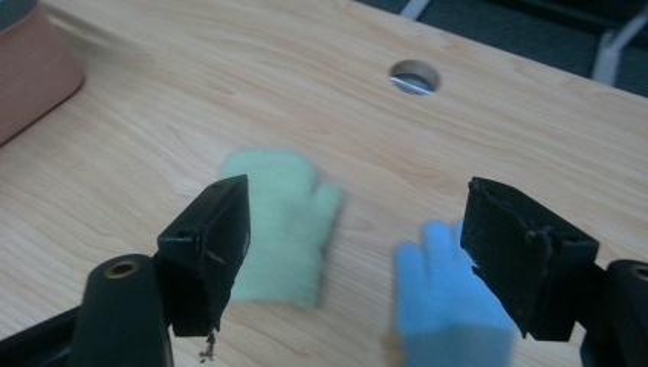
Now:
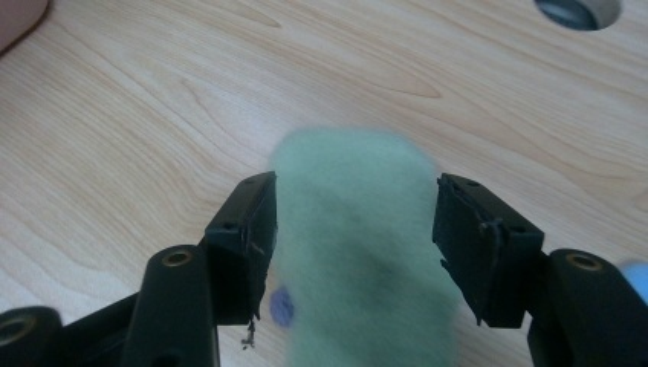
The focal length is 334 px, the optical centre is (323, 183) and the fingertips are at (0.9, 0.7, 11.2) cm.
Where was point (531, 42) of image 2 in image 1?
[386, 101]
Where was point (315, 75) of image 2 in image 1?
[253, 122]
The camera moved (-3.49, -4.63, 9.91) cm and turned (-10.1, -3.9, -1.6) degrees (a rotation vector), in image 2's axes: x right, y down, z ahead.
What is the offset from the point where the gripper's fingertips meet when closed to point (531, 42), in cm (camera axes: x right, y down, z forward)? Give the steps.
In image 1: (386, 101)
Lens distortion: small
Without the rotation = (386, 101) rotated by (10.1, 3.9, 1.6) degrees = (418, 35)
Disparity in x = 418 - 531 = -113 px
Pixels from centre = 418 - 323 = 95 px
Depth = (focal length × move right - pixels from centre × move ahead) / disparity = (334 × (-3.49) - 95 × 9.91) / (-113) = (-1165.66 - 941.45) / (-113) = -2107.11 / (-113) = 18.6 cm
Right of the camera ≈ 11.7 cm
Down from the camera ≈ -8.0 cm
From the fingertips = (right, down, depth) - fingertips = (11.7, -8.0, 18.6) - (0.9, 0.7, 11.2) = (10.8, -8.7, 7.4) cm
Between the fingers? no
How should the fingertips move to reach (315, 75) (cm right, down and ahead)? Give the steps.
In image 1: (253, 122)
Lens distortion: small
Without the rotation = (253, 122) rotated by (10.1, 3.9, 1.6) degrees = (276, 58)
Disparity in x = 276 - 315 = -39 px
Pixels from centre = 276 - 323 = -47 px
Depth = (focal length × move right - pixels from centre × move ahead) / disparity = (334 × (-3.49) - (-47) × 9.91) / (-39) = (-1165.66 - (-465.77)) / (-39) = -699.89 / (-39) = 17.9 cm
Right of the camera = (x - centre x) × depth / focal length = (315 - 323) × 17.9 / 334 = -0.4 cm
Down from the camera = (y - centre y) × depth / focal length = (75 - 183) × 17.9 / 334 = -5.8 cm
From the fingertips = (right, down, depth) - fingertips = (-0.4, -5.8, 17.9) - (0.9, 0.7, 11.2) = (-1.3, -6.5, 6.7) cm
Between the fingers? no
